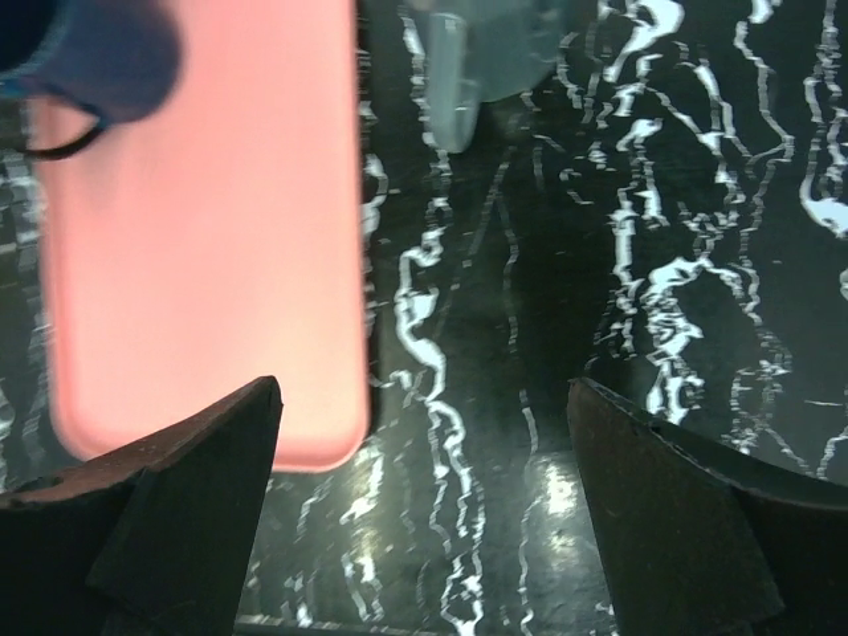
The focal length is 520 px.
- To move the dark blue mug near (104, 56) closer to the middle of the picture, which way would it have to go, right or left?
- right
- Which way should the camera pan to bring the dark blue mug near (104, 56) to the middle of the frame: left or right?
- left
